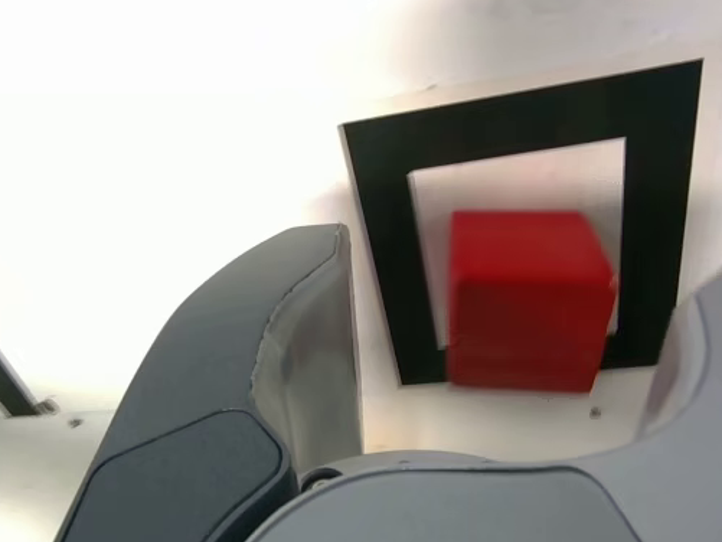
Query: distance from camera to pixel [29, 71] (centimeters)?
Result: 16.8 cm.
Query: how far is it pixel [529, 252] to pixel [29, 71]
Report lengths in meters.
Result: 0.158 m.
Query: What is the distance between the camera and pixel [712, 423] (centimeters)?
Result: 6.4 cm.
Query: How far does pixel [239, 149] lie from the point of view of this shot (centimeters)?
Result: 17.5 cm.
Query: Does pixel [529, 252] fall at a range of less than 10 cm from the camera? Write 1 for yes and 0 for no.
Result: 0
